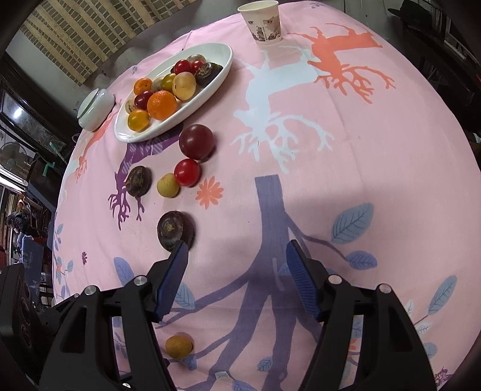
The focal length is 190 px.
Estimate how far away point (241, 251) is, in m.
0.163
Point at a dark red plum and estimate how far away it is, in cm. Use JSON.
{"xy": [196, 141], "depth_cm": 18.7}
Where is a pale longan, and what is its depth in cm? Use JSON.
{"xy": [168, 185], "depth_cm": 19.6}
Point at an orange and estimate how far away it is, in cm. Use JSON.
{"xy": [161, 105], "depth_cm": 22.4}
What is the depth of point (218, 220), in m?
0.180
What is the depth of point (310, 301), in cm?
7.1
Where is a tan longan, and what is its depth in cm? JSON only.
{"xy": [178, 346], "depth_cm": 13.0}
